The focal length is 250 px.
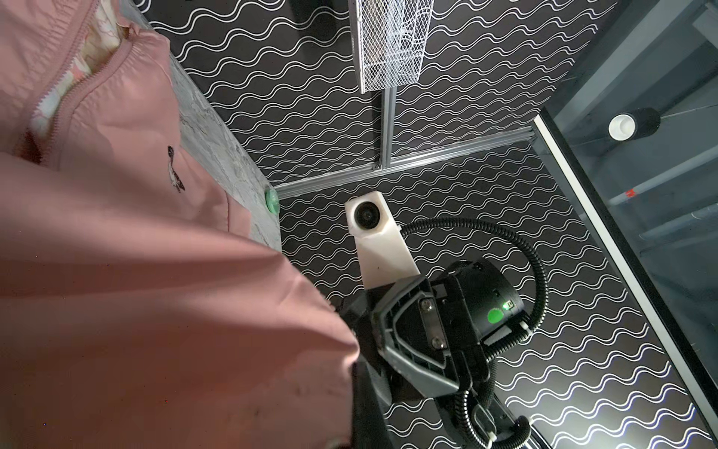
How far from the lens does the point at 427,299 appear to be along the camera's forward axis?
164mm

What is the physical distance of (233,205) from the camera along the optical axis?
0.393m

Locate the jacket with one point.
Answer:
[135, 291]

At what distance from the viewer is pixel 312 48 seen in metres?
0.523

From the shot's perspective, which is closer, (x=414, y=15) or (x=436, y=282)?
(x=436, y=282)

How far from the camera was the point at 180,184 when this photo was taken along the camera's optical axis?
0.995 feet

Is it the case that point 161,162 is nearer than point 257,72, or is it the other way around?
point 161,162

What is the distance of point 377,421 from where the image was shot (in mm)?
66

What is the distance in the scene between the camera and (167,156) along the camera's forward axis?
280mm

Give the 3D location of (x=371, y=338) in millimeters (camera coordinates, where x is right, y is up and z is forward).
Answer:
(12, -75, 163)

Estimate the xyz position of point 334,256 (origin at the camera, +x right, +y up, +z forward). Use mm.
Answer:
(-59, -125, 816)

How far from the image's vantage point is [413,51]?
42.0 centimetres

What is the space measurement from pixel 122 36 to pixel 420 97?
0.597 meters

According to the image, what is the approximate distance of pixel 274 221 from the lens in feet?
2.521

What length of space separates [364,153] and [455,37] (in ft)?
1.304

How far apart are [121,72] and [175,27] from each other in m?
0.258

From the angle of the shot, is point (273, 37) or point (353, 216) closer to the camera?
point (353, 216)

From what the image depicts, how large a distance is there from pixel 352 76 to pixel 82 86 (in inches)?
19.83
